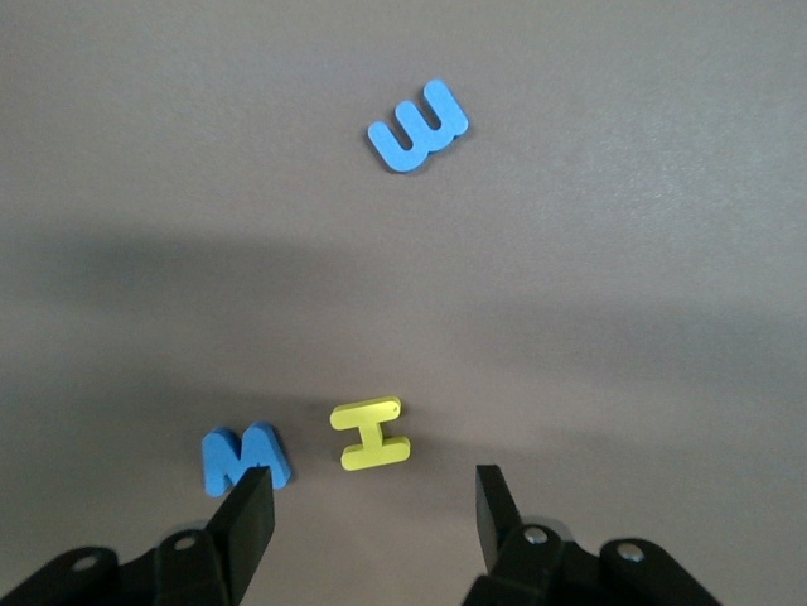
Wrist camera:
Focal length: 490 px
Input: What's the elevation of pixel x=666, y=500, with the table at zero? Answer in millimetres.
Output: 0
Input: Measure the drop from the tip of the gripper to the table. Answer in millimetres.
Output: 62
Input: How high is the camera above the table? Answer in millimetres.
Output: 213
